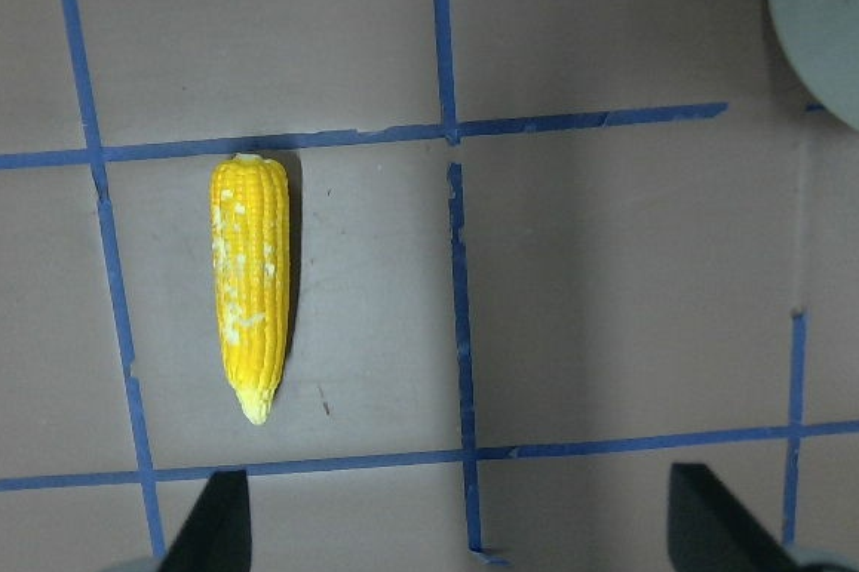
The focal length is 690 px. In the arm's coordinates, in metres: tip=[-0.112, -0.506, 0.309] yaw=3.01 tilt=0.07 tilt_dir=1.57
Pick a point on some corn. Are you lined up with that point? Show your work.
Corn: pixel (249, 183)
Spot straight below the gripper: (417, 239)
Offset right in the picture ≈ -0.102 m
Offset up in the picture ≈ 0.046 m
Picture right, in the arm's axes = (cos(yaw), sin(yaw)) = (cos(3.01), sin(3.01)) = (-0.991, 0.131)
Picture up, in the arm's axes = (-sin(yaw), cos(yaw)) = (-0.131, -0.991)
Move = offset right × picture right + offset up × picture up = -0.102 × (-0.991, 0.131) + 0.046 × (-0.131, -0.991) = (0.095, -0.059) m
Goal = tip + move = (-0.112, -0.506) + (0.095, -0.059) = (-0.017, -0.565) m
Distance to move = √(0.095² + (-0.059)²) = 0.112 m
Lined up (within 0.02 m)? 0.112 ≥ 0.02, so no
